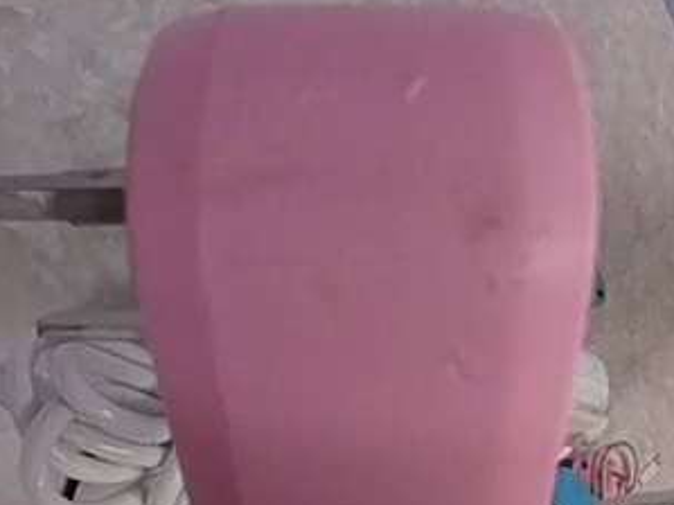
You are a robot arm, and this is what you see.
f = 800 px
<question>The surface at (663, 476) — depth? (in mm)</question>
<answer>approximately 523 mm</answer>
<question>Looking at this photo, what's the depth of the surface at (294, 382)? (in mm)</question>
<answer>approximately 52 mm</answer>
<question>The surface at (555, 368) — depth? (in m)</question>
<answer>approximately 0.053 m</answer>
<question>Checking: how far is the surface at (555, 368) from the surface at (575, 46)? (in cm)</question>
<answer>approximately 59.4 cm</answer>
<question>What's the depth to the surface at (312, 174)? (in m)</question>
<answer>approximately 0.047 m</answer>
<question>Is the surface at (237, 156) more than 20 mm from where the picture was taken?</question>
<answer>yes</answer>
